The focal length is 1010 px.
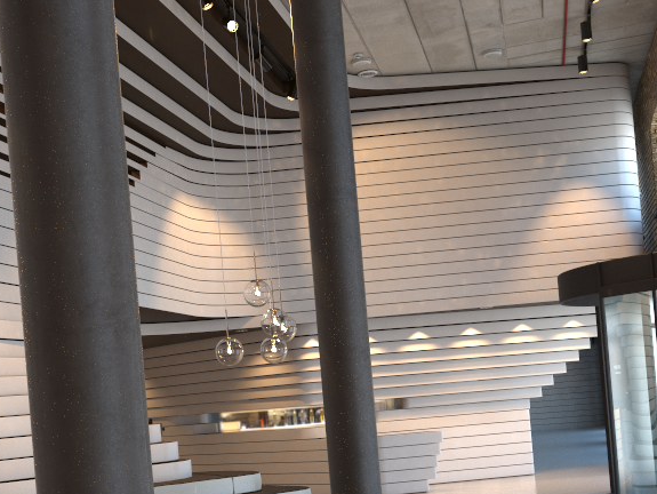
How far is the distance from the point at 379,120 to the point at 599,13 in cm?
338

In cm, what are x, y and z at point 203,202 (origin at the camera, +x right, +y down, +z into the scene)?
(-185, -65, 1514)

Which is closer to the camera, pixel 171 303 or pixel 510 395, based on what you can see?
pixel 171 303

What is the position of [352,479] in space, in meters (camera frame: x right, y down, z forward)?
(0.18, 1.67, 7.16)

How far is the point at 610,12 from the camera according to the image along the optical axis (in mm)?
13844

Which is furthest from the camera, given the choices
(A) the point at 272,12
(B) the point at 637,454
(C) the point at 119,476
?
(A) the point at 272,12

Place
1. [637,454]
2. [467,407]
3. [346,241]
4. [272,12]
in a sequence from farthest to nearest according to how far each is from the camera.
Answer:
[467,407]
[272,12]
[637,454]
[346,241]

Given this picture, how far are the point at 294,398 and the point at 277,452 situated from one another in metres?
1.04

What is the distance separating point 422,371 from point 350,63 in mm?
4894

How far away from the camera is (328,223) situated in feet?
24.4

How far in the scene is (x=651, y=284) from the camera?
11.0 m

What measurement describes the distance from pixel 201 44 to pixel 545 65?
5904mm

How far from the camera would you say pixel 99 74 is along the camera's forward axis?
320 centimetres

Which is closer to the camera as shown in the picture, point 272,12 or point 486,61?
point 272,12

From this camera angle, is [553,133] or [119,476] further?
[553,133]

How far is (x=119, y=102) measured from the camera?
3284mm

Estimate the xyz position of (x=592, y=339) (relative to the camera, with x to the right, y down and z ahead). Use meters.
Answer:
(7.98, 2.85, 31.47)

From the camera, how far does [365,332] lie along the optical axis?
740 centimetres

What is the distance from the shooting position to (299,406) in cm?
1643

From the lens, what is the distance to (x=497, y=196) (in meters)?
15.6

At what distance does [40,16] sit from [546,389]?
29.8 meters

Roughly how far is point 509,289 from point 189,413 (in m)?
5.96

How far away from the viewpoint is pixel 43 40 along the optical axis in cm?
314
